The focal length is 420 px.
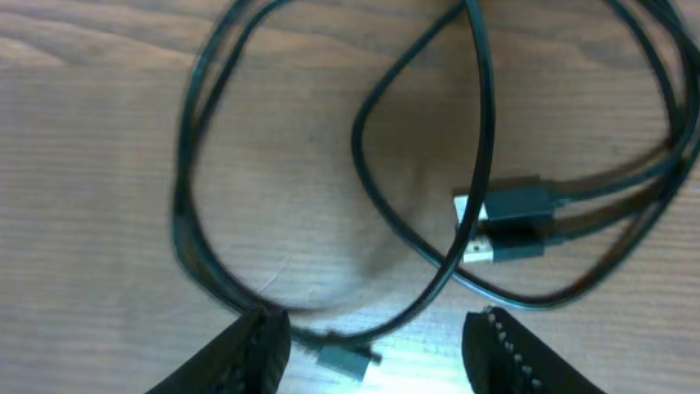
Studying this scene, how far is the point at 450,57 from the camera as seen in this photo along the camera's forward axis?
18.3cm

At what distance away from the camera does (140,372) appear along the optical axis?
197mm

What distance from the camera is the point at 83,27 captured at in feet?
0.676

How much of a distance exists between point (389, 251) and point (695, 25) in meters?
0.167

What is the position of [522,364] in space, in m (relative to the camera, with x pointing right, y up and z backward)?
(0.030, -0.029, -0.071)

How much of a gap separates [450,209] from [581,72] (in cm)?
8.4

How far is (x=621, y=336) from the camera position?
0.558 feet

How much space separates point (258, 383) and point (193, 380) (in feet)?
0.102

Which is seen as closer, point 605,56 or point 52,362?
point 605,56

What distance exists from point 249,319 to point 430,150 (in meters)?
0.120

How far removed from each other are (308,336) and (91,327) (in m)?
0.101

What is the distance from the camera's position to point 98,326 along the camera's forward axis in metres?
0.200

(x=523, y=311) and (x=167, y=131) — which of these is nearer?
(x=523, y=311)

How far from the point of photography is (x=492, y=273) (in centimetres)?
17.8

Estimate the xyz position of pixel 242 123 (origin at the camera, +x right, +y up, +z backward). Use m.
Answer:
(-0.049, 0.034, -0.194)

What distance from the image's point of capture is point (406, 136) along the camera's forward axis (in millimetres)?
185

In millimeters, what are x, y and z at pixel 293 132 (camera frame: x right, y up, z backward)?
(-25, 29, -191)

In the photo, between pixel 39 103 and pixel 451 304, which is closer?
pixel 451 304

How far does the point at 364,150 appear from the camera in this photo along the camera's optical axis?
0.613 feet

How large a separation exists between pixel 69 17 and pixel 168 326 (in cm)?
15.5

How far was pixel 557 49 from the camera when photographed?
0.177 meters
